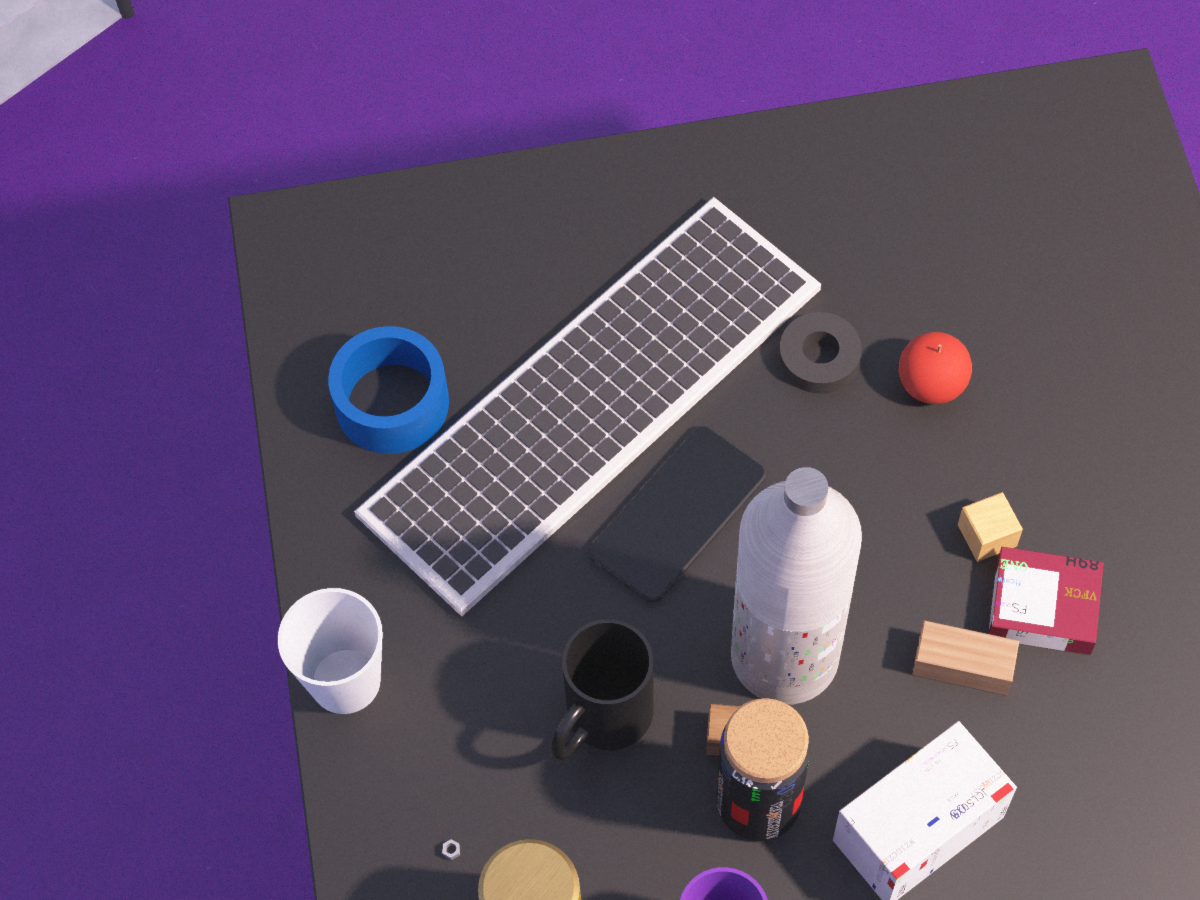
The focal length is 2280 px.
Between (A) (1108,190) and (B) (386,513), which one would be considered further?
(A) (1108,190)

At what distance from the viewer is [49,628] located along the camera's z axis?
2.823 metres

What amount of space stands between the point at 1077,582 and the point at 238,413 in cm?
140.9

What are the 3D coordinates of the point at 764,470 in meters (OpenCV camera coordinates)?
(0.138, 0.017, 1.916)

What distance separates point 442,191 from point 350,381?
21.5 cm

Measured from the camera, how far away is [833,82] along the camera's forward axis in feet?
10.379

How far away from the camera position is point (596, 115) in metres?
3.149

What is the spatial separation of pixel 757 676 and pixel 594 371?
1.046 ft

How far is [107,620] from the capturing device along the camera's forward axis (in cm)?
282.6

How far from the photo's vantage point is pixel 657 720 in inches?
71.94

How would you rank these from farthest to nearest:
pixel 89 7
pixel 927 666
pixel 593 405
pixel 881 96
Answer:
1. pixel 89 7
2. pixel 881 96
3. pixel 593 405
4. pixel 927 666

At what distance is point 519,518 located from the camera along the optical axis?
6.207 feet

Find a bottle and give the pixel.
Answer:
(793, 587)

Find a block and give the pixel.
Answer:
(965, 657)

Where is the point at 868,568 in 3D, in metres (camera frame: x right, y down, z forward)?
(0.222, 0.098, 1.882)

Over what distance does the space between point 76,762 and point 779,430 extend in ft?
3.895

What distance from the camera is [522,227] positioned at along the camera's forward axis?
204.0 cm

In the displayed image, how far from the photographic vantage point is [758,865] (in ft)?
5.812

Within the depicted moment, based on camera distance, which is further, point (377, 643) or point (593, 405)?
point (593, 405)
